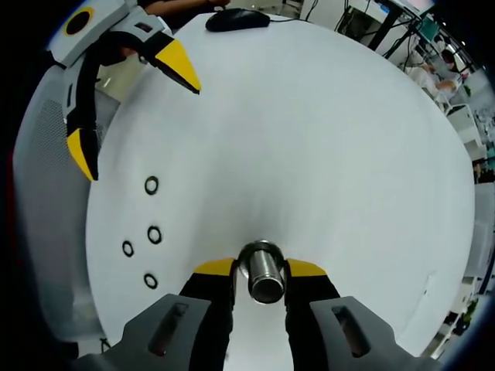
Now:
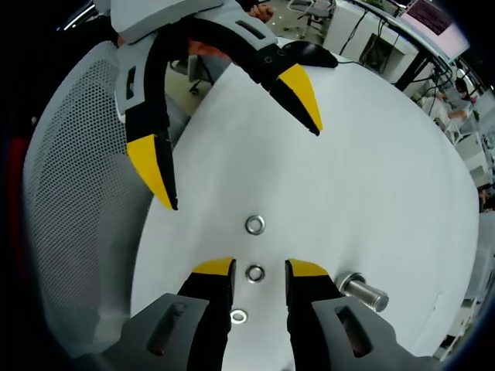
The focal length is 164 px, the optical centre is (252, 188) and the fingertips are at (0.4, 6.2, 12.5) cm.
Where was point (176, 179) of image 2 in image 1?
[99, 157]
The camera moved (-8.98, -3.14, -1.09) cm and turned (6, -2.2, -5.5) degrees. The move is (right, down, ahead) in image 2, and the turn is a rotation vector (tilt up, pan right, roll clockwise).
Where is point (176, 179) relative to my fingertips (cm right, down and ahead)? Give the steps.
Same point in image 1: (99, 157)
Lens distortion: too large to triangulate
Depth ≈ 16.5 cm
Right of the camera ≈ -8.3 cm
Down from the camera ≈ -1.0 cm
From the fingertips = (right, down, depth) - fingertips = (-8.3, -1.0, 16.5) - (0.4, 6.2, 12.5) = (-8.7, -7.2, 4.0) cm
Between the fingers? no
